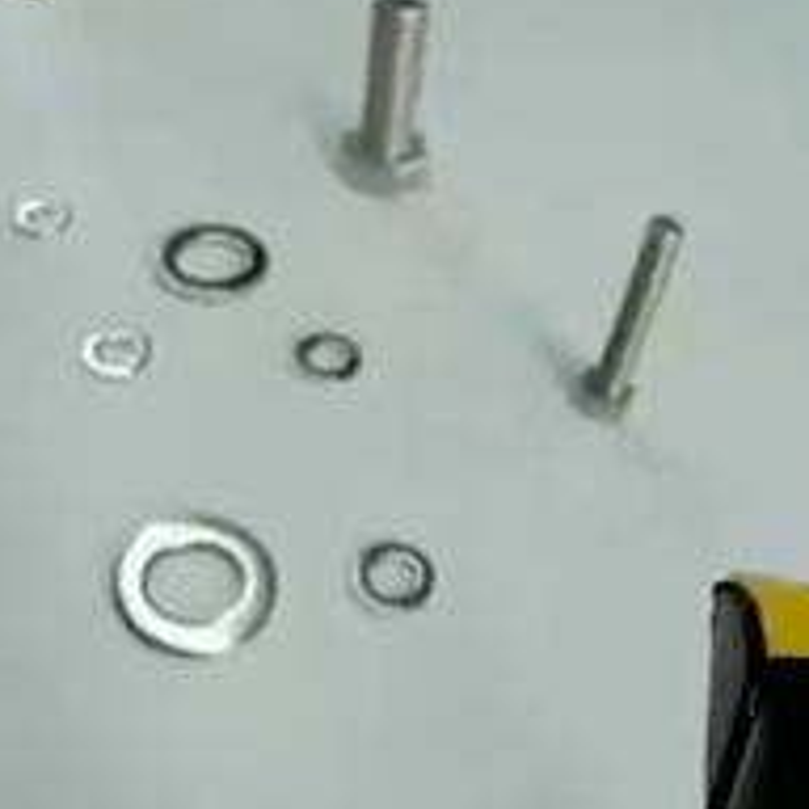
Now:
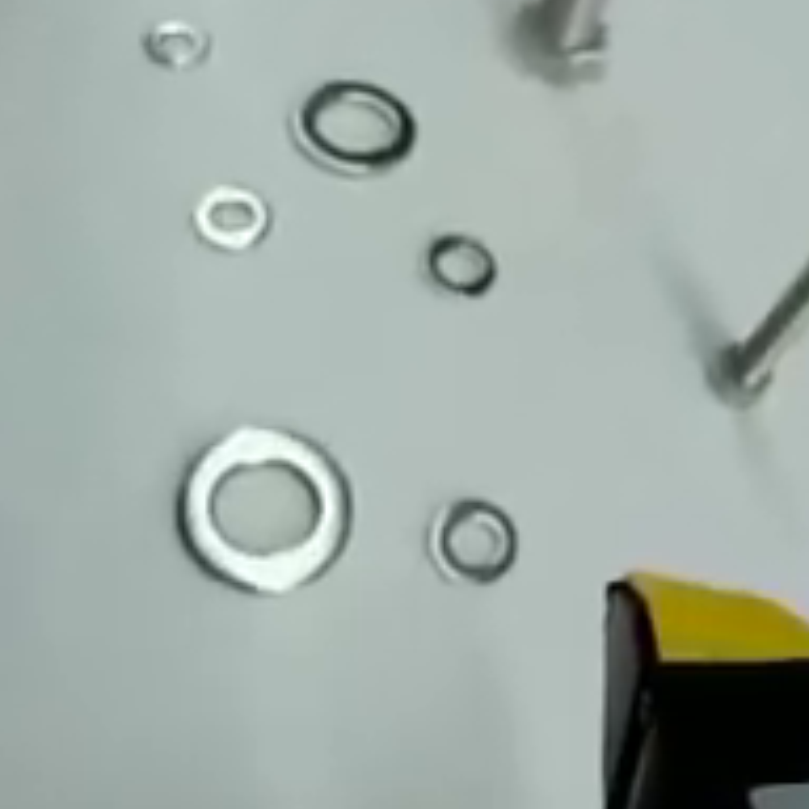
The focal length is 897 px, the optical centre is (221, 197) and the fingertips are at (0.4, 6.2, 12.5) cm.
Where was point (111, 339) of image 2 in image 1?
[27, 467]
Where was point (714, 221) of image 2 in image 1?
[552, 272]
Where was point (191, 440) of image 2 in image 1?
[114, 539]
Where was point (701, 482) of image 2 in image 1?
[591, 490]
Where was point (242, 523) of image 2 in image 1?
[175, 599]
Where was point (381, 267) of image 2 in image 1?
[256, 370]
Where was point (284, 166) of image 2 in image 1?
[154, 303]
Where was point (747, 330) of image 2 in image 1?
[599, 351]
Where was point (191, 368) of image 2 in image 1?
[101, 480]
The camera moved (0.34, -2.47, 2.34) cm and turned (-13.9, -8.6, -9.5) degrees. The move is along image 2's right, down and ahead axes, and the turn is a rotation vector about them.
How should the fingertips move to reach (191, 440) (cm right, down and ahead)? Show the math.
Match in image 1: (114, 539)
Lens distortion: too large to triangulate
Depth by eye ≈ 18.5 cm
Right of the camera = (x − centre x) × depth ÷ focal length = (191 − 221) × 18.5 ÷ 897 = -0.6 cm
Down from the camera = (y − centre y) × depth ÷ focal length = (440 − 197) × 18.5 ÷ 897 = 5.0 cm
Offset = (right, down, depth) − fingertips = (-0.6, 5.0, 18.5) − (0.4, 6.2, 12.5) = (-1.0, -1.2, 6.0) cm
If I closed now, would that point be between the fingertips? no
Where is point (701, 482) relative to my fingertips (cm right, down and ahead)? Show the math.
Match in image 1: (591, 490)
Lens distortion: significant, but it mostly cancels in the depth
Without the rotation = (591, 490) rotated by (13.9, 8.6, 9.5) degrees = (695, 343)
Disparity in y = 343 − 482 = -139 px
Pixels from centre = 343 − 197 = 146 px
Depth = (focal length × move down − pixels from centre × move ahead) ÷ disparity = (897 × (-2.47) − 146 × 2.34) ÷ (-139) = (-2215.59 − 341.64) ÷ (-139) = -2557.23 ÷ (-139) = 18.4 cm
Right of the camera ≈ 11.4 cm
Down from the camera ≈ 6.8 cm
Offset = (right, down, depth) − fingertips = (11.4, 6.8, 18.4) − (0.4, 6.2, 12.5) = (11.0, 0.6, 5.9) cm
If I closed now, would that point be between the fingertips? no
